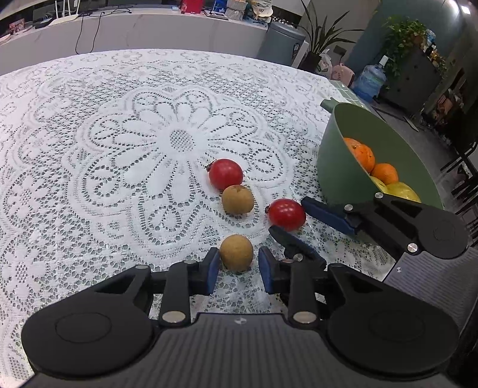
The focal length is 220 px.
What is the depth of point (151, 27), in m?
0.988
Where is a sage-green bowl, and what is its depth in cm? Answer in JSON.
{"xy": [344, 182], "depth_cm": 19.0}
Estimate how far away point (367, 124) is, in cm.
27.4
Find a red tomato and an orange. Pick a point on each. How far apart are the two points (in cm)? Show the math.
Red tomato: at (286, 213), depth ≈ 19.0 cm
Orange: at (384, 171), depth ≈ 26.6 cm
Difference across the image ≈ 17.1 cm
Depth difference = 26.6 − 19.0 = 7.6 cm
Total distance = √(difference across the image² + depth difference²) = √(17.1² + 7.6²) = 18.7 cm
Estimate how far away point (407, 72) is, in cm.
178.9
